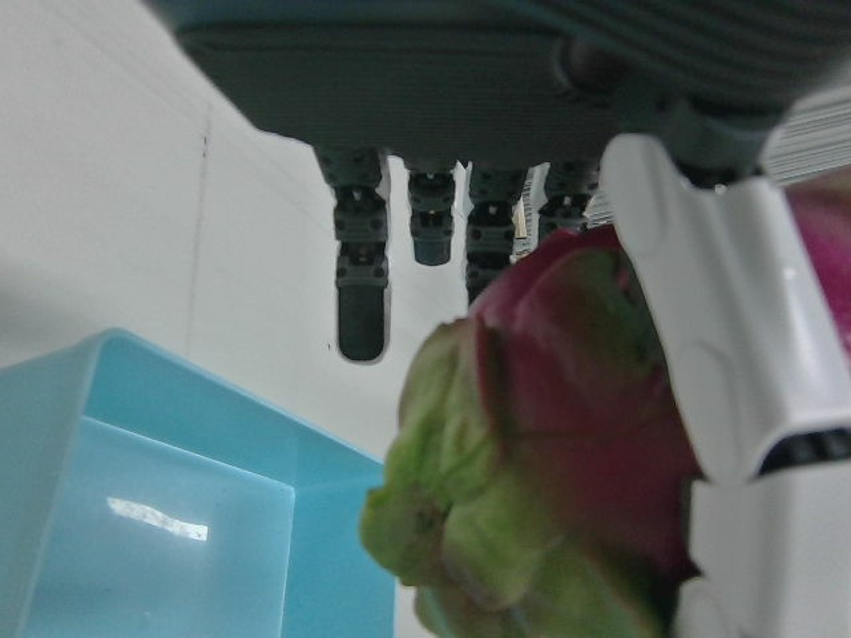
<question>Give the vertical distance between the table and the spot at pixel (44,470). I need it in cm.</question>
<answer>8.9 centimetres.</answer>
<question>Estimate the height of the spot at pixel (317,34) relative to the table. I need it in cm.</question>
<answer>29.3 centimetres.</answer>
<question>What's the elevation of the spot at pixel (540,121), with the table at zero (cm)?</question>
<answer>31.7 centimetres.</answer>
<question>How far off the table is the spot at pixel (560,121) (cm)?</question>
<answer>32.0 centimetres.</answer>
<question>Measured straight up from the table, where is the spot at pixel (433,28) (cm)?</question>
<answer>30.8 centimetres.</answer>
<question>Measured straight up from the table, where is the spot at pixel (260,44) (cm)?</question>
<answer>28.5 centimetres.</answer>
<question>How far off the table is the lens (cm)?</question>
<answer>32.8 centimetres.</answer>
